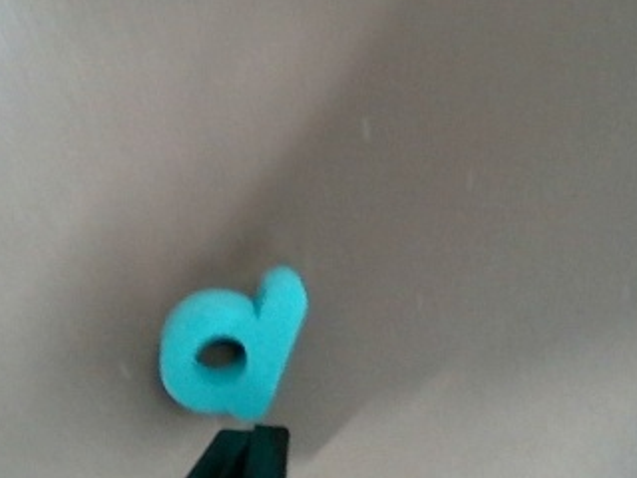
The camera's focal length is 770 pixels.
Tell me the distance from the viewpoint to the surface at x=536, y=172.
Options: 55 cm | 8 cm | 29 cm | 16 cm
Answer:
16 cm
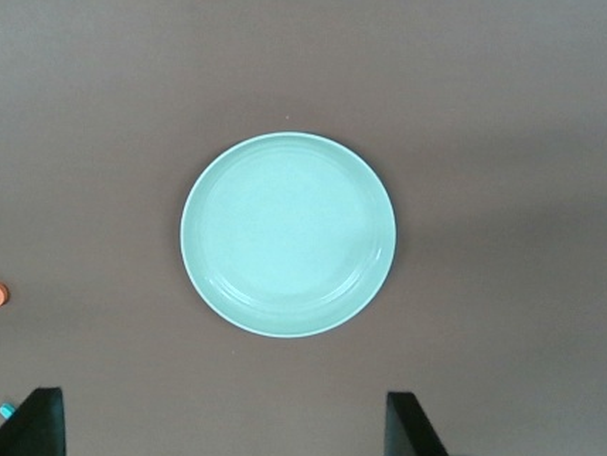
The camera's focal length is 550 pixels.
Tell me the distance from the viewpoint to the surface at x=169, y=61.
Options: 26 cm | 47 cm | 163 cm | 88 cm
Answer:
47 cm
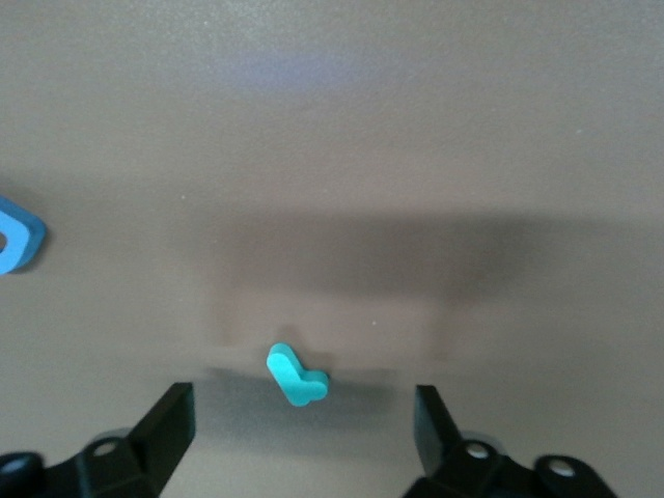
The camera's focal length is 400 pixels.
Tell me the distance from the viewpoint to the surface at x=110, y=100.
Options: 4 cm | 2 cm | 13 cm | 8 cm
Answer:
13 cm
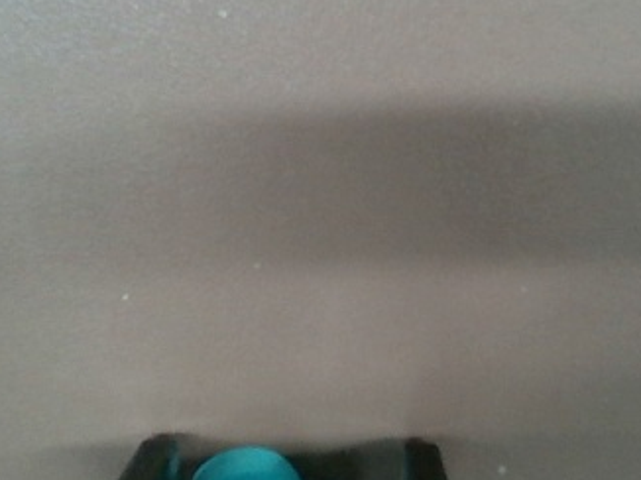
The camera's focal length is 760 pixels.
Tell me the distance from the viewpoint to the surface at x=419, y=455.
Options: 126 cm | 30 cm | 15 cm | 62 cm
Answer:
15 cm
